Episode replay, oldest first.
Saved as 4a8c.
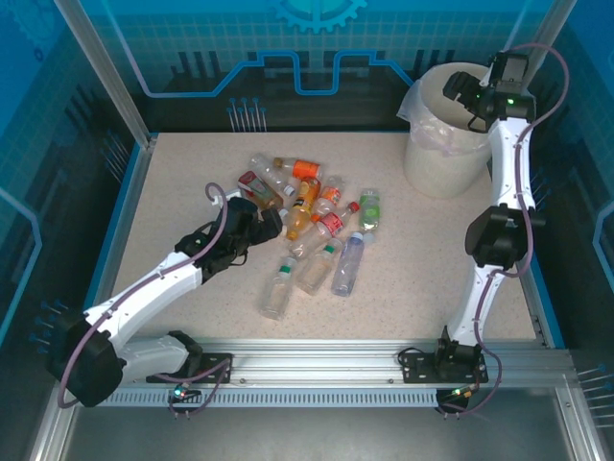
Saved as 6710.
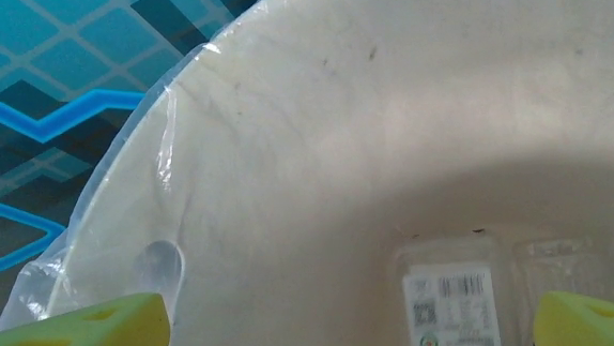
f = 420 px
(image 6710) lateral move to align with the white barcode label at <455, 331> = Right by 8.3 cm.
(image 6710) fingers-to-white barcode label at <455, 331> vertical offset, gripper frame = Down by 18.9 cm.
